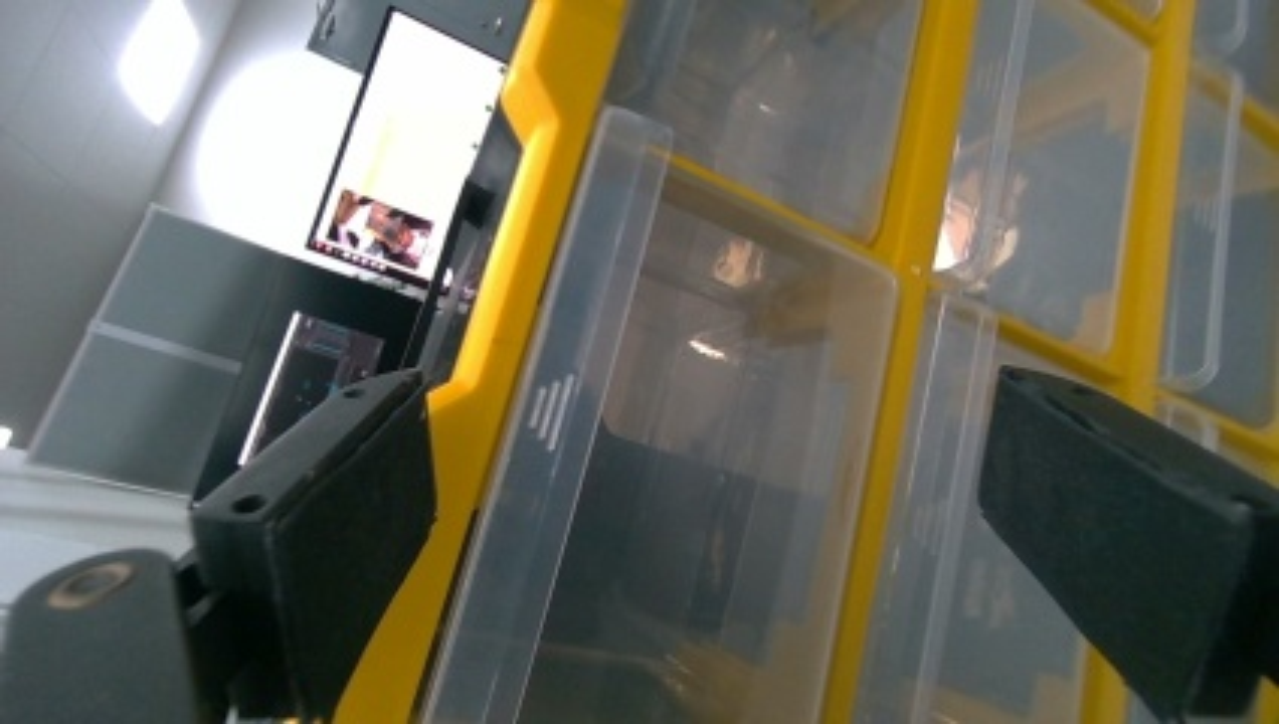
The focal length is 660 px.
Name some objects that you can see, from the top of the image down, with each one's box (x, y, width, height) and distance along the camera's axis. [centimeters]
- clear plastic bin: [609, 0, 311, 241], 16.3 cm
- clear plastic bin: [959, 0, 190, 353], 19.8 cm
- yellow storage rack: [338, 0, 941, 724], 14.5 cm
- computer monitor: [305, 9, 202, 287], 159.1 cm
- clear plastic bin: [1161, 63, 82, 329], 21.7 cm
- clear plastic bin: [425, 130, 471, 594], 13.9 cm
- clear plastic bin: [854, 296, 229, 428], 16.7 cm
- computer monitor: [238, 311, 148, 154], 157.7 cm

